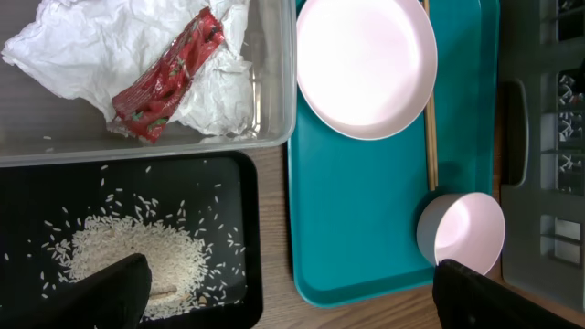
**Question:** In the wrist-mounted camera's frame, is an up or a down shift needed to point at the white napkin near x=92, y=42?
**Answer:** up

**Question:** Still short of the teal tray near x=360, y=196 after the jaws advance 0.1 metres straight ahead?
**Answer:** yes

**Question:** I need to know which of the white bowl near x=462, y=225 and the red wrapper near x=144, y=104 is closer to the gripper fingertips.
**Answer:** the red wrapper

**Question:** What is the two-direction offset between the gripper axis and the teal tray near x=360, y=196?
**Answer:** right 0.084 metres, then down 0.128 metres

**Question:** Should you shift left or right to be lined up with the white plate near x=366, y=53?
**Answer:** right

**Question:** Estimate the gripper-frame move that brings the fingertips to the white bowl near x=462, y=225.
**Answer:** right 0.238 metres, then down 0.187 metres, then forward 0.268 metres

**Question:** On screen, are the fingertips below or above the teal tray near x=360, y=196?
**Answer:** below

